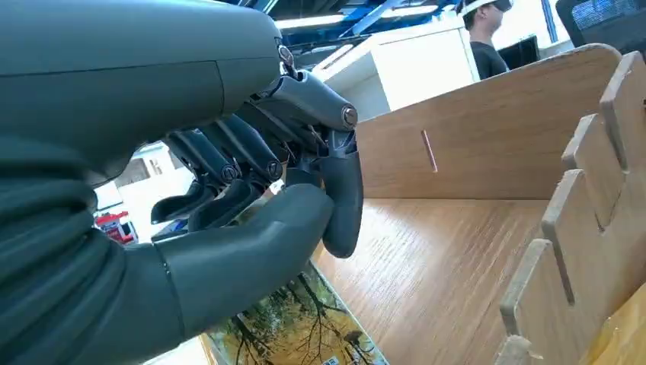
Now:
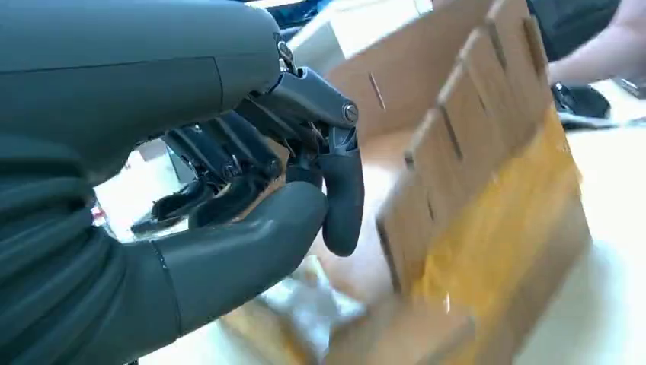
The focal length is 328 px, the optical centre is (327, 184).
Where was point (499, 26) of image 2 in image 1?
[619, 114]
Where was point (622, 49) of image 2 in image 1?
out of view
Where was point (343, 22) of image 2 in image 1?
[384, 55]
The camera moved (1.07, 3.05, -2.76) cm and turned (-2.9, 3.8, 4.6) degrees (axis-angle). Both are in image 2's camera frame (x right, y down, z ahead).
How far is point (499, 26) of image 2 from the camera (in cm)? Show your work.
Match in image 1: (619, 114)
Lens distortion: small
With the camera's turn undone = (619, 114) rotated by (2.9, -3.8, -4.6) degrees = (579, 79)
Shift in x = 579 - 499 = 80 px
Pixels from centre = 579 - 327 = 252 px
Depth = (focal length × move right - pixels from centre × move ahead) / shift = (328 × 1.07 - 252 × (-2.76)) / 80 = (350.96 - (-695.52)) / 80 = 1046.48 / 80 = 13.1 cm
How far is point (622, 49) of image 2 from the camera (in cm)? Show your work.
Match in image 1: out of view, so can't triangulate
Depth by eye ≈ 46.2 cm
